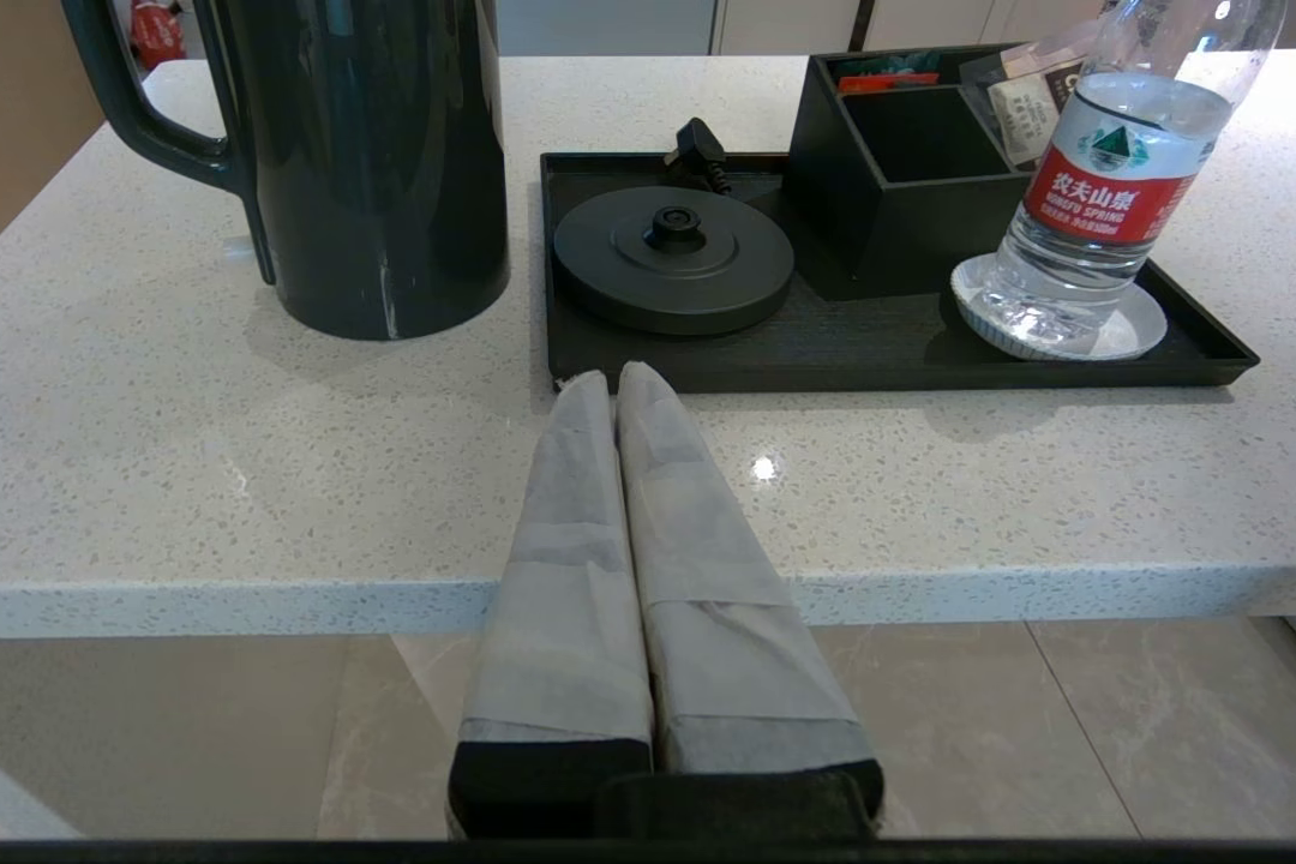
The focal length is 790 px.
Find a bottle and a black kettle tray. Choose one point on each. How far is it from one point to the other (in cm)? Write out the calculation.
Bottle: at (1177, 55), depth ≈ 33.5 cm
Black kettle tray: at (846, 340), depth ≈ 43.7 cm
Offset across the image ≈ 15.0 cm
Depth offset = 43.7 − 33.5 = 10.2 cm
Total distance = √(offset across the image² + depth offset²) = √(15.0² + 10.2²) = 18.1 cm
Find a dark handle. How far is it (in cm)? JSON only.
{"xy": [196, 154], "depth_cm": 39.9}
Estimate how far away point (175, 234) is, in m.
0.517
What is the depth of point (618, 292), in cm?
43.6
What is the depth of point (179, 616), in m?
0.332
